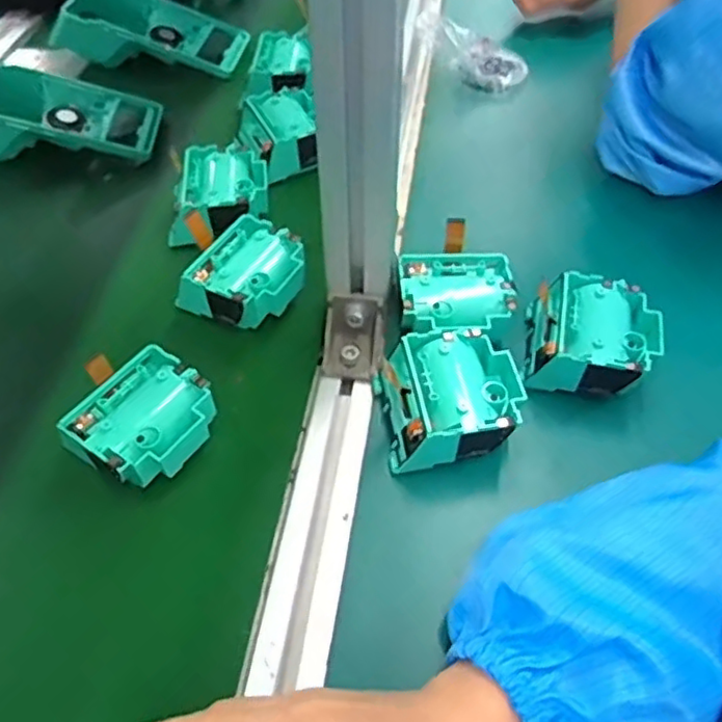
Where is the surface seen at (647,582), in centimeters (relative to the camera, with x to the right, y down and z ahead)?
(12.7, 9.8, 28.9)

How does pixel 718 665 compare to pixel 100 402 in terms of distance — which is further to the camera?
pixel 100 402

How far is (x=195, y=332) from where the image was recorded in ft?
1.516

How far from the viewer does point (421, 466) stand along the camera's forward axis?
38.6cm

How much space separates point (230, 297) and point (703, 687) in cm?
33.4

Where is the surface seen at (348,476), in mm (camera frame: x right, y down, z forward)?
(-7, 69, 391)

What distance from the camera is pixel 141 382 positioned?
39.4cm

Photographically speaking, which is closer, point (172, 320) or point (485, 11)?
point (172, 320)

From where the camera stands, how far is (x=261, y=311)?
0.448m

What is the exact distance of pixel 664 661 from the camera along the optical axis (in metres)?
0.267

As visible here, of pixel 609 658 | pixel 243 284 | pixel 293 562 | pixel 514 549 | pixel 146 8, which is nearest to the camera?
pixel 609 658

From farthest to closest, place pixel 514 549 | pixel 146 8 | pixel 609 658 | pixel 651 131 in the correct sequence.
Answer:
pixel 146 8
pixel 651 131
pixel 514 549
pixel 609 658

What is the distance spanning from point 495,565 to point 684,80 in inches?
13.75

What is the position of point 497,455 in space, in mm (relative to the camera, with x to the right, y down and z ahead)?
(82, 57, 396)

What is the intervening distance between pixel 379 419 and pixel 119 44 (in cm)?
50.6

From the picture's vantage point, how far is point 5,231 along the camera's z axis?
1.853ft

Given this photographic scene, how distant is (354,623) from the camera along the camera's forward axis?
344mm

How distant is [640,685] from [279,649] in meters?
0.171

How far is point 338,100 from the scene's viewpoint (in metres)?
0.326

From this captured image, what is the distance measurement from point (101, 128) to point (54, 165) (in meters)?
0.054

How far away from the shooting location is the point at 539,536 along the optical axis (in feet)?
1.006

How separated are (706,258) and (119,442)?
46.5 cm

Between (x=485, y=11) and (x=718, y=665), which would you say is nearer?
(x=718, y=665)
